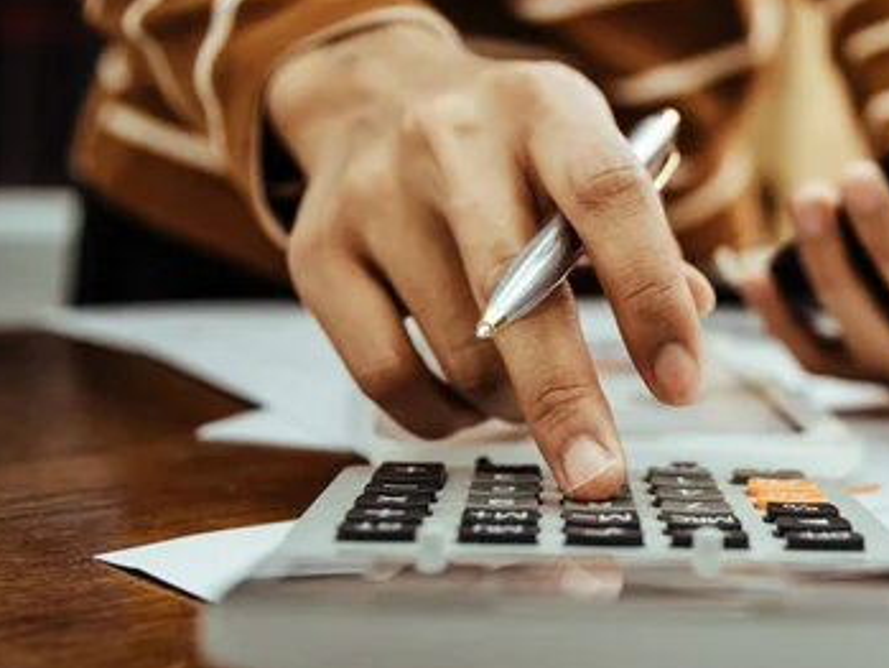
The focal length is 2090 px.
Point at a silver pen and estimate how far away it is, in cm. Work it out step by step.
Position in the image: (564, 235)
Edge pixels: (477, 335), (678, 113)
Span in the image = √((678 - 477)² + (335 - 113)²) = 299 px
Actual span ≈ 6.8 cm
Depth = focal length · actual span / span in the image = 2090 · 6.8 / 299 = 47.5 cm
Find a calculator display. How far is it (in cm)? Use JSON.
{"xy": [597, 582], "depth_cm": 38.2}
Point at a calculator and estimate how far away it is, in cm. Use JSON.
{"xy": [597, 595], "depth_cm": 37.1}
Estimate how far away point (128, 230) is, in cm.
84.7
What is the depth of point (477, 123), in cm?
49.7
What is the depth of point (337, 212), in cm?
50.9
